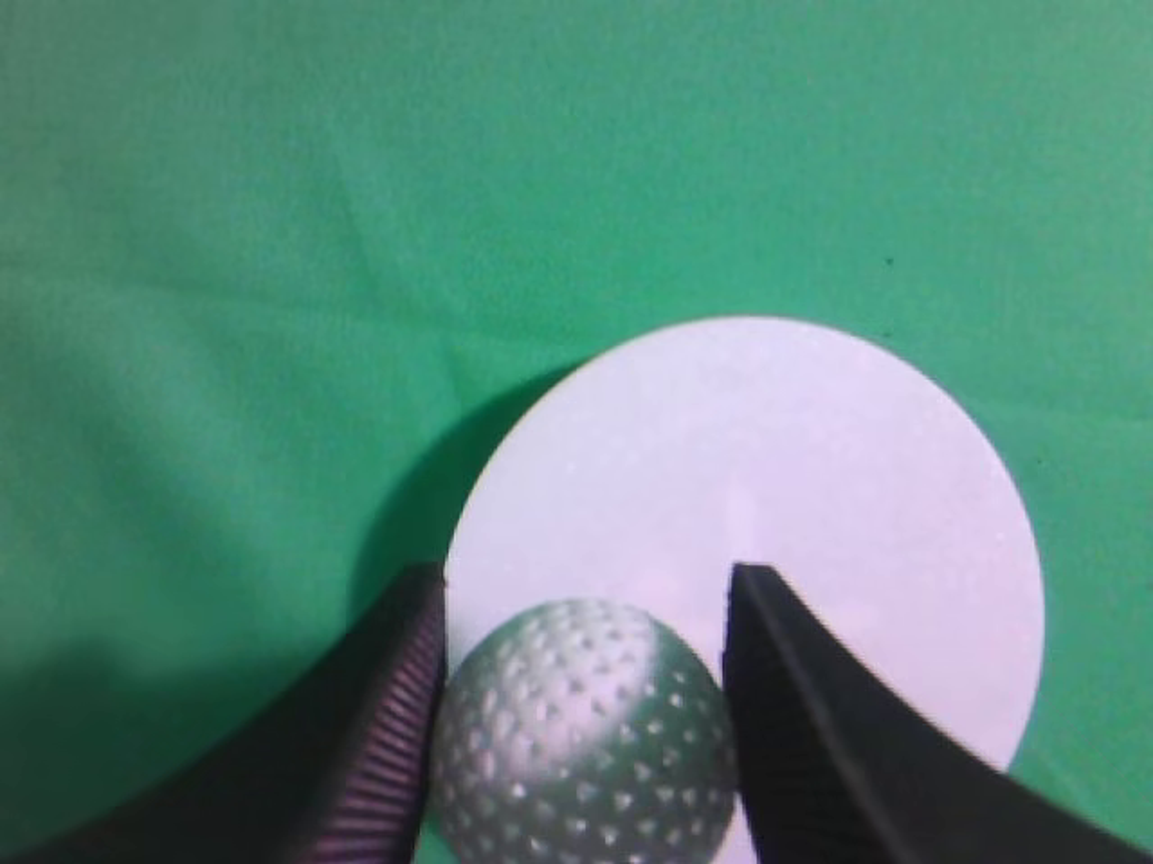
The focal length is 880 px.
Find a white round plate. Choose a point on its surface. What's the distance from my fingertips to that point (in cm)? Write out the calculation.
Where the fingertips would meet: pixel (593, 635), depth ≈ 12.0 cm
White round plate: pixel (717, 441), depth ≈ 17.7 cm
Ahead = object depth − fingertip depth = 17.7 − 12.0 = 5.7 cm
Right of the fingertips ≈ 2.6 cm
Down from the fingertips ≈ -2.4 cm
Total distance = √(ahead² + right² + down²) = √(5.7² + 2.6² + (-2.4)²) = 6.7 cm
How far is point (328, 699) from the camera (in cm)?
8.3
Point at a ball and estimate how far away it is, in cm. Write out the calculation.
Pixel: (582, 737)
Opposite edges: (435, 731), (730, 731)
Size in pixels = 730 − 435 = 295 px
Real size ≈ 3.6 cm
Depth = focal length × real size ÷ size in pixels = 880 × 3.6 ÷ 295 = 10.7 cm
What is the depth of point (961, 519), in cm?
17.7
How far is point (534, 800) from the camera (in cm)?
10.2
